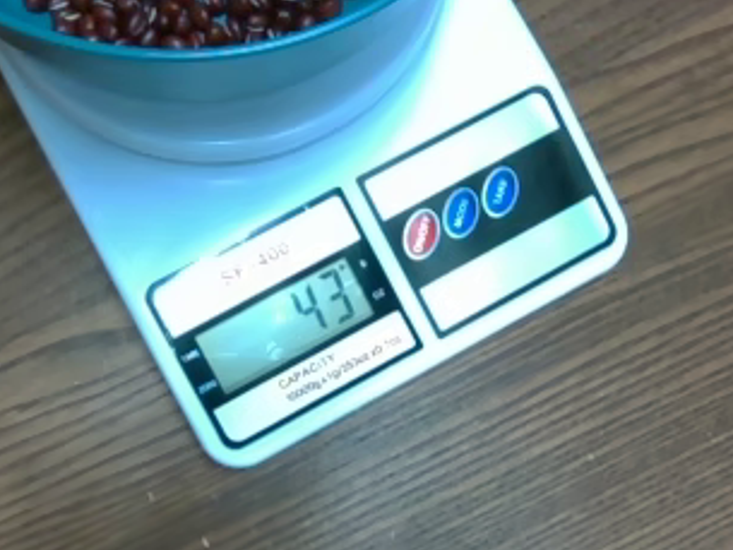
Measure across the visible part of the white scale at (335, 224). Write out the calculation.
True span ≈ 15.0 cm
Edges: (104, 259), (530, 31)
Apparent span = sqrt((530 - 104)^2 + (259 - 31)^2) = 483 px
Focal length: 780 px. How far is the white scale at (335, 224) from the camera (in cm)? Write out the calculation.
Depth = focal length * true span / apparent span = 780 * 15.0 / 483 = 24.2 cm
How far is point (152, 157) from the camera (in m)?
0.231
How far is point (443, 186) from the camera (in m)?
0.240
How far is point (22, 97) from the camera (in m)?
0.232
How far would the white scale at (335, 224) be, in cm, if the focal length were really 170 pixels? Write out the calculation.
Depth = focal length * true span / apparent span = 170 * 15.0 / 483 = 5.3 cm
